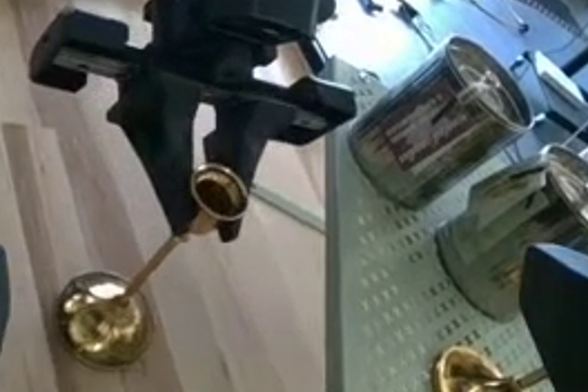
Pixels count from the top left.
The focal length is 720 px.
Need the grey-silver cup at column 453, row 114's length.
11.4cm
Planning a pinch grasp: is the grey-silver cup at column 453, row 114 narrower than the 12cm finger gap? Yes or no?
yes
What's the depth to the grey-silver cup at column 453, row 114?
42.9cm
